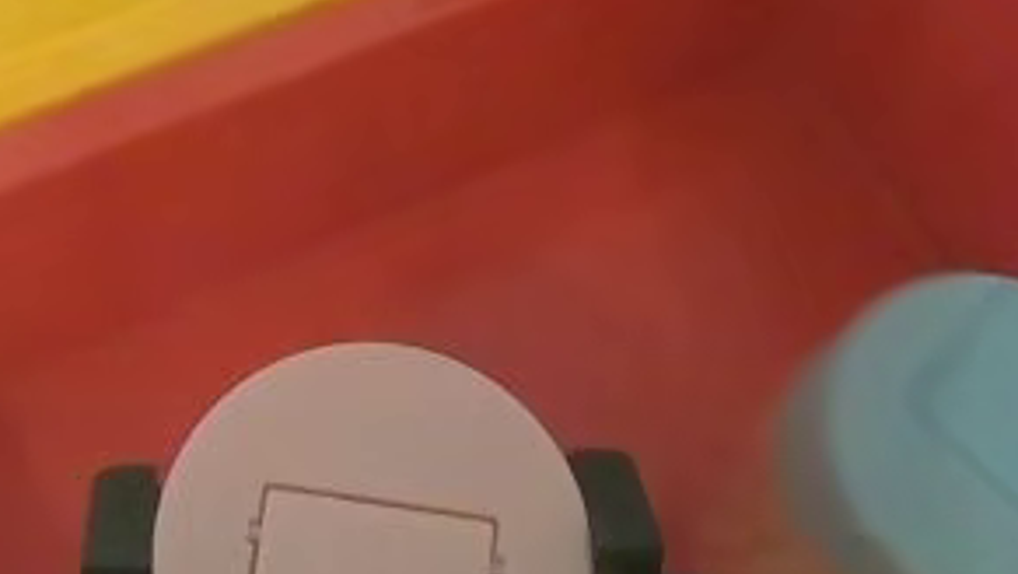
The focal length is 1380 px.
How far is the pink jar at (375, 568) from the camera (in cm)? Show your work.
True size ≈ 5.1 cm
Opposite edges: (155, 568), (592, 568)
Size in the image = 592 - 155 = 437 px
Depth = focal length · true size / size in the image = 1380 · 5.1 / 437 = 16.1 cm
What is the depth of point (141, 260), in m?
0.24
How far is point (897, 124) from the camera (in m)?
0.27
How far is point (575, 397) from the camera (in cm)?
26.0
